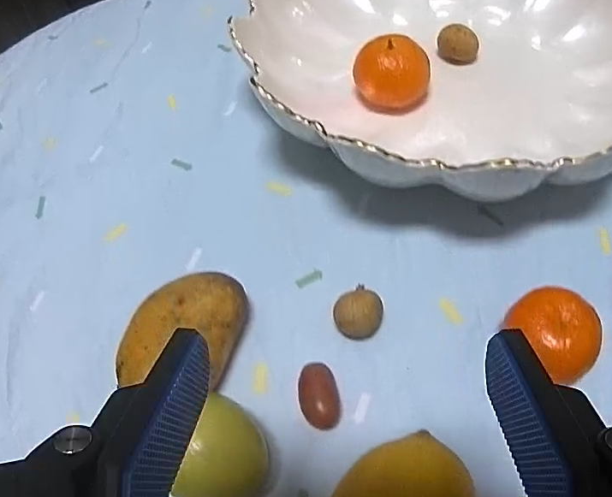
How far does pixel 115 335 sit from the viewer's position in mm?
257

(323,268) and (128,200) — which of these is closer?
(323,268)

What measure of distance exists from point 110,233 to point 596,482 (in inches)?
11.00

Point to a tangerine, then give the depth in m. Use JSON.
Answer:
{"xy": [390, 73], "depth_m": 0.288}

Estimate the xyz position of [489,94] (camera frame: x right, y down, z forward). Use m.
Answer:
(0.116, -0.097, 0.310)

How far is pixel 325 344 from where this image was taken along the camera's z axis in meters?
0.245

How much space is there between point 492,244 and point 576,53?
173 mm

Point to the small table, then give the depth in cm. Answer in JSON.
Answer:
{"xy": [55, 169], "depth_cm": 32.6}

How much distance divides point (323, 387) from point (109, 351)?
0.367 ft

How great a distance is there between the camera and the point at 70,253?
0.287 meters

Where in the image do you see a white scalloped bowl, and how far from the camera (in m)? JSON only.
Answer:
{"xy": [560, 50], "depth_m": 0.324}

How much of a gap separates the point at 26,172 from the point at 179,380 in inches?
11.59

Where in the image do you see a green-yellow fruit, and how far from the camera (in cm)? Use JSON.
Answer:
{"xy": [226, 452], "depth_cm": 18.5}

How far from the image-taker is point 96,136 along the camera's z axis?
1.113 feet

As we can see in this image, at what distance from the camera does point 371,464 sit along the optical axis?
175mm

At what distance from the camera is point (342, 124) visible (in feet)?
0.991

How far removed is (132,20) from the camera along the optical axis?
415mm

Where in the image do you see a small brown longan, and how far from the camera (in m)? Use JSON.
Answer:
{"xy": [457, 43], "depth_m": 0.313}

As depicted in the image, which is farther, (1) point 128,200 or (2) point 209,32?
(2) point 209,32

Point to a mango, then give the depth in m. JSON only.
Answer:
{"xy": [195, 304], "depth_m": 0.232}

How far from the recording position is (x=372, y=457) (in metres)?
0.179

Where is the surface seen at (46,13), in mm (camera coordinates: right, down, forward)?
(-402, -345, 673)

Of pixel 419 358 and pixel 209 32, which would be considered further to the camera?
pixel 209 32
